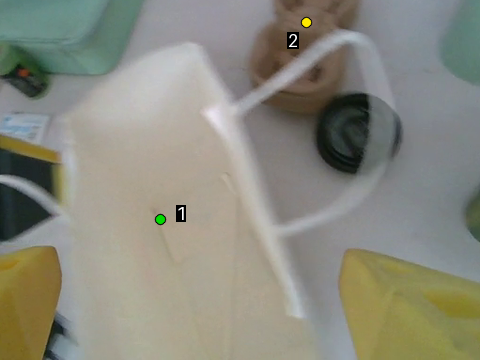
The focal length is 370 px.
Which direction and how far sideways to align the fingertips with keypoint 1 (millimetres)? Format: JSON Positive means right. {"right_mm": -51}
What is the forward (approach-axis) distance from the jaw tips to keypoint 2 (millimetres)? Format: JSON {"estimate_mm": 400}
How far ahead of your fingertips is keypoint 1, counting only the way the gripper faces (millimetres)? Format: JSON {"estimate_mm": 318}
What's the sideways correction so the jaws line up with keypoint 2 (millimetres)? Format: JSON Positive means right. {"right_mm": 132}
